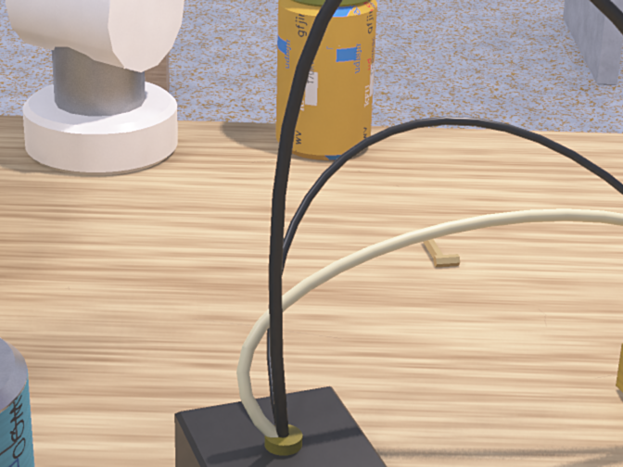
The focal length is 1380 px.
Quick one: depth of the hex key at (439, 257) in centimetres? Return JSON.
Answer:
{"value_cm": 80}
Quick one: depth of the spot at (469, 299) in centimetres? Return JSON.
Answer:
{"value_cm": 77}
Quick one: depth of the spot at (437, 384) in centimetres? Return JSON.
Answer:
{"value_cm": 69}
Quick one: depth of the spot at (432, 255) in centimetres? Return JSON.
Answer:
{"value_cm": 81}
